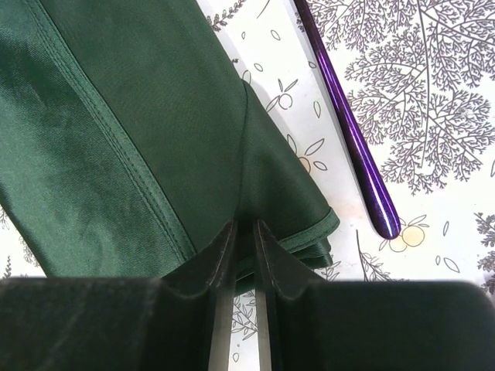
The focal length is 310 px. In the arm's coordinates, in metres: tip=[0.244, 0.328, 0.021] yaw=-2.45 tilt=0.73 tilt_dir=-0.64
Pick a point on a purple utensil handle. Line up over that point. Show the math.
Purple utensil handle: pixel (351, 132)
Where the gripper would land: (244, 227)
Gap right in the image ≈ 0.047 m
Gap up in the image ≈ 0.046 m
Image right, in the arm's axes = (cos(yaw), sin(yaw)) = (cos(-2.45), sin(-2.45)) = (-0.770, -0.638)
Image up, in the arm's axes = (-sin(yaw), cos(yaw)) = (0.638, -0.770)
Move = gap right × image right + gap up × image up = 0.047 × (-0.770, -0.638) + 0.046 × (0.638, -0.770) = (-0.007, -0.065) m
Target = tip + move = (0.244, 0.328) + (-0.007, -0.065) = (0.237, 0.263) m
Distance to move = √((-0.007)² + (-0.065)²) = 0.065 m
Lined up before the move (within 0.02 m)? 0.065 ≥ 0.02, so no
